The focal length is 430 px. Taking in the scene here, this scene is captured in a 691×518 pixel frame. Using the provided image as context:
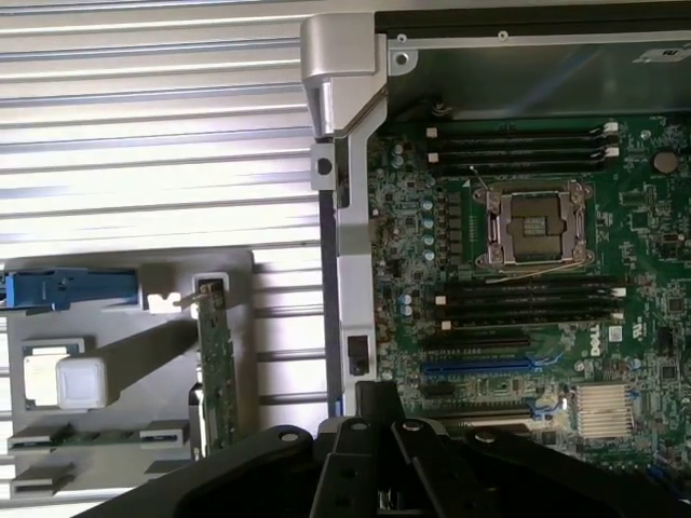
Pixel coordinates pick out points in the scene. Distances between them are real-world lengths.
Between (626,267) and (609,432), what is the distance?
14.0 cm

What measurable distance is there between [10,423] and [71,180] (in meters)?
0.22

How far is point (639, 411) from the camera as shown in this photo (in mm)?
363

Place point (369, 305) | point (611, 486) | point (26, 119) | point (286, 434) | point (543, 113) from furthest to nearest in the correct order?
point (26, 119)
point (543, 113)
point (369, 305)
point (286, 434)
point (611, 486)

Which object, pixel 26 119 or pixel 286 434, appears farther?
pixel 26 119

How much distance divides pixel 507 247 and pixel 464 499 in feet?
0.99

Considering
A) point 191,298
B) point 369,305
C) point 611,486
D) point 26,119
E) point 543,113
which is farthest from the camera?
point 26,119

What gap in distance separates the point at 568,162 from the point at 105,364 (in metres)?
0.37

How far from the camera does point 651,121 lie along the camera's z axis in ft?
1.17

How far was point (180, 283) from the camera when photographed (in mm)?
372

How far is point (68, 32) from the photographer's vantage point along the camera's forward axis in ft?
1.22

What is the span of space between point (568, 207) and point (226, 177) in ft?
0.96

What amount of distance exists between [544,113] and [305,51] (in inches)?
9.04

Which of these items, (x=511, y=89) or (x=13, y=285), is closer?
(x=13, y=285)

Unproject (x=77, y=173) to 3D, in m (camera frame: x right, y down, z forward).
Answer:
(-0.240, -0.081, 0.377)

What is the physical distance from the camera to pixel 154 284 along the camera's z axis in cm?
35.4

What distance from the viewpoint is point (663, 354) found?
36.2cm

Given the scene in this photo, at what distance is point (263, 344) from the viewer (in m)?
0.38

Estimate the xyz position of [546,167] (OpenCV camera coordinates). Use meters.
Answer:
(0.168, -0.080, 0.355)

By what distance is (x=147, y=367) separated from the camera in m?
0.30

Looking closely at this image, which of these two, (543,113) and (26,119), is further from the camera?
(26,119)

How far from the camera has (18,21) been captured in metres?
0.37

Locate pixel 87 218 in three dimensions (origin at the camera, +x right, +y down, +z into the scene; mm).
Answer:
(-230, -40, 377)
